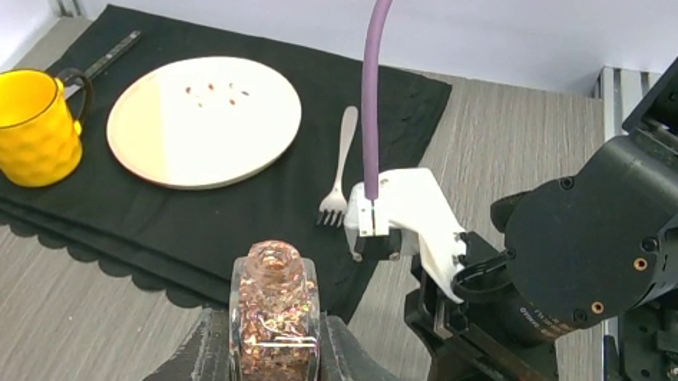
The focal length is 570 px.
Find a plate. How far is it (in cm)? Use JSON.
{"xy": [205, 122], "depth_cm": 61.3}
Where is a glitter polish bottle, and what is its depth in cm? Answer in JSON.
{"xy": [275, 287], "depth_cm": 12.3}
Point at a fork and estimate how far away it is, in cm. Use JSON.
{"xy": [333, 208], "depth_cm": 53.4}
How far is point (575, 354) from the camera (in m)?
0.447
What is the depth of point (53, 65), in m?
0.690
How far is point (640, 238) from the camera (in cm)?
19.5
